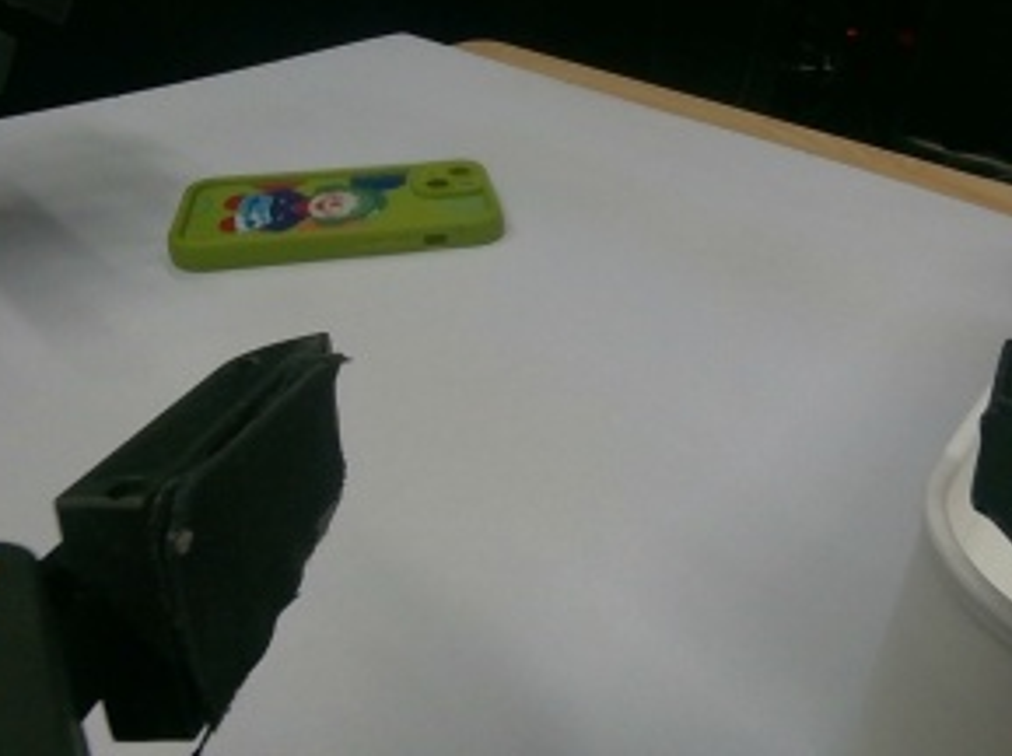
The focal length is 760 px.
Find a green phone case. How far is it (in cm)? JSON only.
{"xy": [309, 215], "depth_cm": 36.1}
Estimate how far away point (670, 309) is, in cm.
32.3
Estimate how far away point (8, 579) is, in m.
0.060
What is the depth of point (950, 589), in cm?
10.4
